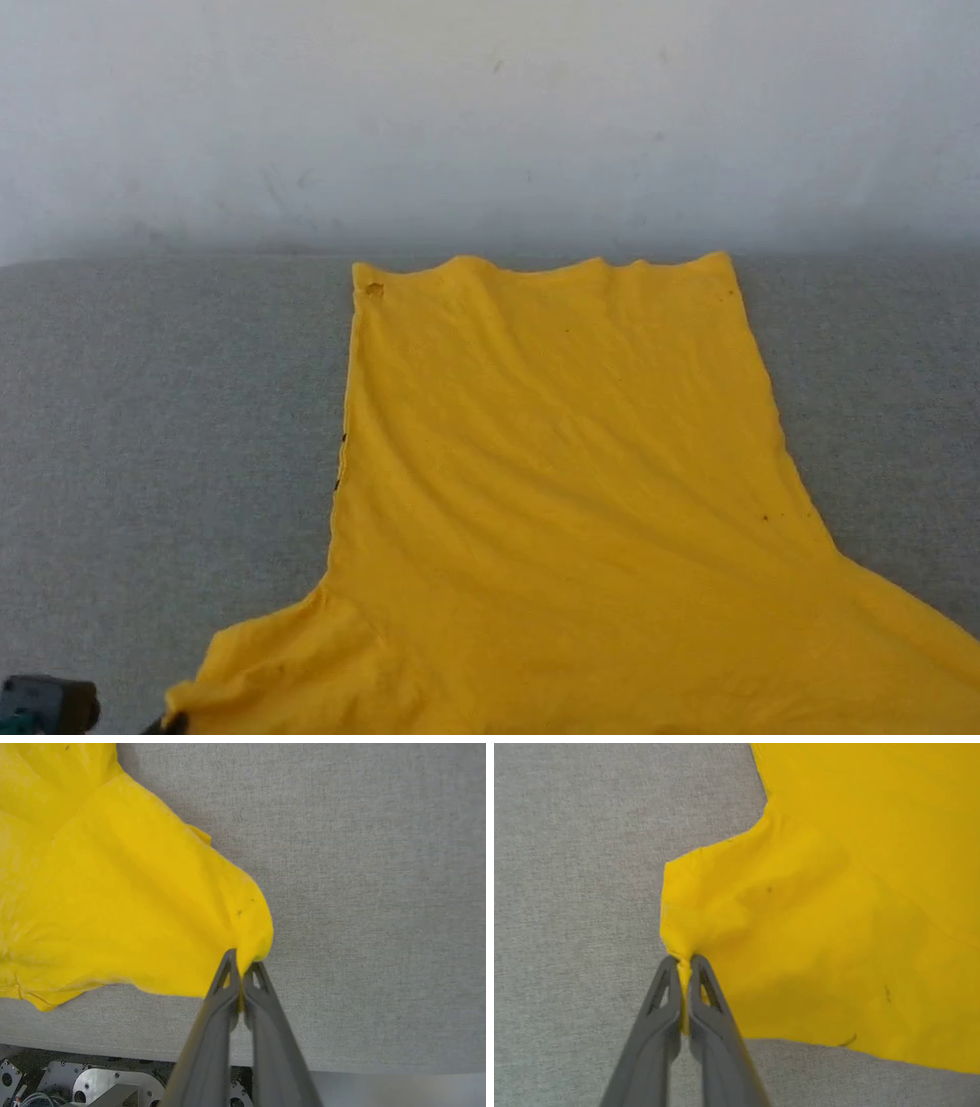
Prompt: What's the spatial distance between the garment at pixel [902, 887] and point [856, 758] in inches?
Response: About 3.5 inches.

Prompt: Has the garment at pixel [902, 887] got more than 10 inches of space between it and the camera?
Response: No.

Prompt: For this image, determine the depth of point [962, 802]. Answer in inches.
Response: About 8.3 inches.

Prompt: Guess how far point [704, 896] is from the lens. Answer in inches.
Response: About 6.1 inches.

